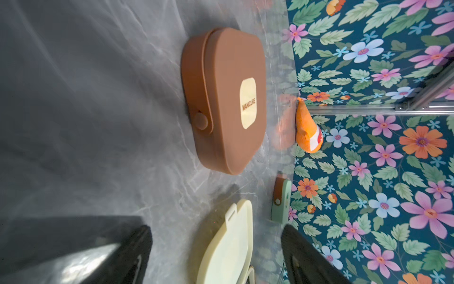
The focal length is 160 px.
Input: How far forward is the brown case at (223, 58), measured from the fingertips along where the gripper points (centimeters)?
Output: It's 5.3 cm.
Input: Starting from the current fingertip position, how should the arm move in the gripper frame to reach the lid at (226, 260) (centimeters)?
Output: The move is 0.7 cm right, 8.9 cm down and 3.3 cm forward.
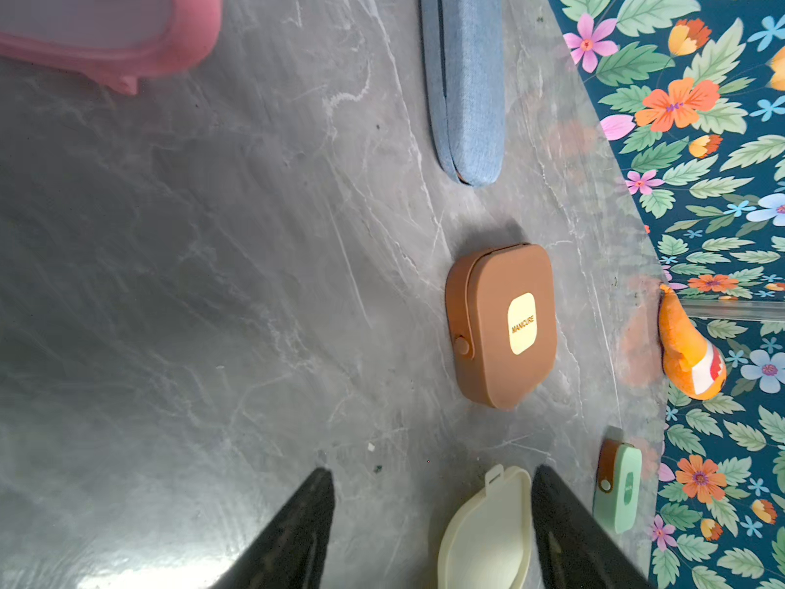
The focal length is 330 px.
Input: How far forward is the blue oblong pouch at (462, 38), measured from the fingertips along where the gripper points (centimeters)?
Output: It's 16.6 cm.
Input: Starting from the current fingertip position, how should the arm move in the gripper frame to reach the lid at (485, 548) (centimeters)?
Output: The move is 3.8 cm right, 20.1 cm down and 8.8 cm forward.
